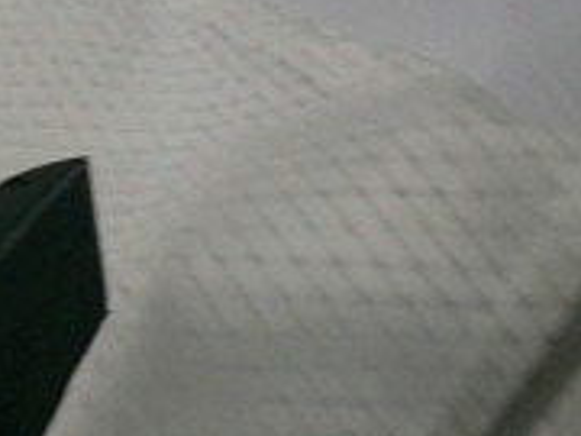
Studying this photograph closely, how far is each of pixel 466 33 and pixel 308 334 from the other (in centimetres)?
12.2

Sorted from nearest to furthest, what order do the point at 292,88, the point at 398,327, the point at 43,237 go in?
the point at 43,237 → the point at 398,327 → the point at 292,88

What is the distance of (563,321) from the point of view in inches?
4.25

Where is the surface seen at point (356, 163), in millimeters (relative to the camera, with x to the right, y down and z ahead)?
(12, -10, 122)

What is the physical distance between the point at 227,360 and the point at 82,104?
0.309ft

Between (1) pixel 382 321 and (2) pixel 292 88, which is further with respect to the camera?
(2) pixel 292 88

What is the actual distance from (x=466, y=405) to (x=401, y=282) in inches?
0.87

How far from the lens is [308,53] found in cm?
17.9

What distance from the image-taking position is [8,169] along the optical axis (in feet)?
0.574

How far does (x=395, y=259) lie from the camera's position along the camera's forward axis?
115mm

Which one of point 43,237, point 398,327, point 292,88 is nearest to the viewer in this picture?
point 43,237

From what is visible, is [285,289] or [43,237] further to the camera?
[285,289]

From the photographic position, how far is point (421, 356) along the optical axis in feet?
0.368

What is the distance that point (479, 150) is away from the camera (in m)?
0.116

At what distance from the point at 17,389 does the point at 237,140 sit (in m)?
0.102

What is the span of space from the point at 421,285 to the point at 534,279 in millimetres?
18

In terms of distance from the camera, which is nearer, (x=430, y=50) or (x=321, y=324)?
(x=321, y=324)

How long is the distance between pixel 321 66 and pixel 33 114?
75 mm

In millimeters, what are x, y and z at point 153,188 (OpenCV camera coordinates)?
(-32, -7, 168)

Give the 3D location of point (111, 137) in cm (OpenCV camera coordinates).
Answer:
(-4.5, -2.0, 17.9)

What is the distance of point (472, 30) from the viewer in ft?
0.660

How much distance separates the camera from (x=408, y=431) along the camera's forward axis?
11.2 centimetres

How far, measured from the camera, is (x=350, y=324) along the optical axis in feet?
0.372
